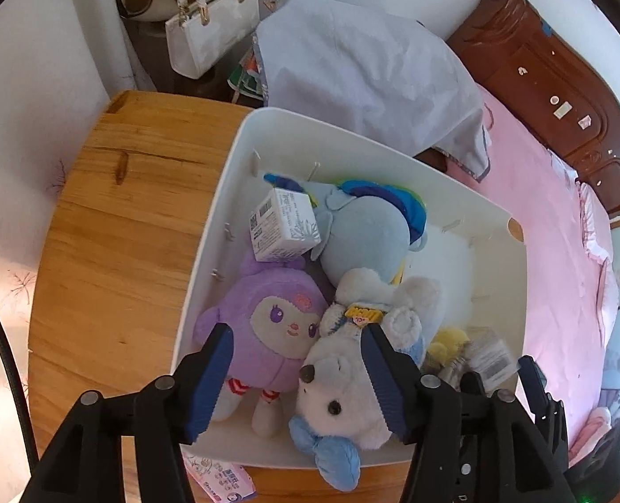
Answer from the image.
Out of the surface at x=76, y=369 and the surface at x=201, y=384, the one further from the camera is the surface at x=76, y=369.
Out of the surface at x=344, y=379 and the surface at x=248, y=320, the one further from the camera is the surface at x=248, y=320.
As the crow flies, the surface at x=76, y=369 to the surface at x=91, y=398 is 0.205 m.
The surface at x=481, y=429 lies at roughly 0.062 m from the camera.
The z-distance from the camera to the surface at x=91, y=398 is 0.055 m.
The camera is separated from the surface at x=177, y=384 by 0.070 m.
